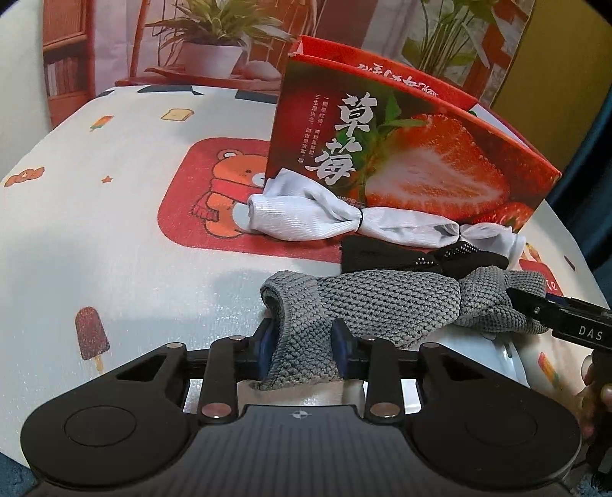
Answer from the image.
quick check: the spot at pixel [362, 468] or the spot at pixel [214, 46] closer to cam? From the camera's viewpoint, the closer of the spot at pixel [362, 468] and the spot at pixel [214, 46] is the spot at pixel [362, 468].
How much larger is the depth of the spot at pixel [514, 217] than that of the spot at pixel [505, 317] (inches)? Relative to the spot at pixel [505, 317], the spot at pixel [514, 217] is further back by 3.7 inches.
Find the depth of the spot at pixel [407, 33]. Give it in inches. The camera is separated from the spot at pixel [407, 33] by 18.5 inches.
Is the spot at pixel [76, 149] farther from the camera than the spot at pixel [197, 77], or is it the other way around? Comparing the spot at pixel [76, 149] with the spot at pixel [197, 77], the object at greater depth is the spot at pixel [197, 77].
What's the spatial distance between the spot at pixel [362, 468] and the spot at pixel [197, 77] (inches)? From the spot at pixel [362, 468] to the spot at pixel [197, 77] it is 29.3 inches.
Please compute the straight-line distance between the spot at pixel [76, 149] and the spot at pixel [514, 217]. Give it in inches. Measured in 3D, the distance from the spot at pixel [76, 149] to the spot at pixel [514, 217] is 20.7 inches.
